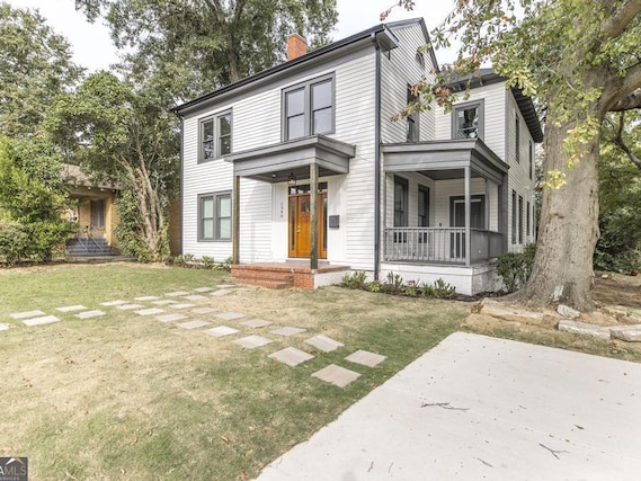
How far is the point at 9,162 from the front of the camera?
408 inches

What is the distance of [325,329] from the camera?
4.54 m

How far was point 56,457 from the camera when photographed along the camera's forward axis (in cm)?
189

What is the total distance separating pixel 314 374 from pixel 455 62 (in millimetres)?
5577

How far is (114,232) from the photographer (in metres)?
15.8

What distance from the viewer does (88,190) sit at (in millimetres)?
16812

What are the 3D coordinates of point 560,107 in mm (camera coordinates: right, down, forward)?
(3303, -1830, 4662)

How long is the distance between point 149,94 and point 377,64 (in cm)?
936

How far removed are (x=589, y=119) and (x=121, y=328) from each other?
649 cm

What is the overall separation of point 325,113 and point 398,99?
80.2 inches

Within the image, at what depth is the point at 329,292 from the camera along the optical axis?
7.41 meters

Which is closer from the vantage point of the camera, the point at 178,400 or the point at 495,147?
the point at 178,400

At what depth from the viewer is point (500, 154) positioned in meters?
10.2

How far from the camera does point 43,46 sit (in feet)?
63.9

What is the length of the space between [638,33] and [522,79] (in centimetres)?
262

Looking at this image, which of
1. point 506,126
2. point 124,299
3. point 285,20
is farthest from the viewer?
point 285,20

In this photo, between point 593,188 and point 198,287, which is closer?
point 593,188

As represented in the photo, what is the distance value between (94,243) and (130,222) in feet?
16.2

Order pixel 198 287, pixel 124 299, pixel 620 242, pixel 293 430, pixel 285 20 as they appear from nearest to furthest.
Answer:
pixel 293 430 < pixel 124 299 < pixel 198 287 < pixel 620 242 < pixel 285 20

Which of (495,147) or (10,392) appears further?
(495,147)

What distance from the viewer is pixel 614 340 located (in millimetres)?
4264

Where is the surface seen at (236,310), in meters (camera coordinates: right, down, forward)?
(-1.42, 1.18, 5.63)

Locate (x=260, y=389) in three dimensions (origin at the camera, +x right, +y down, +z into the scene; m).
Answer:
(-0.49, 1.23, 2.77)
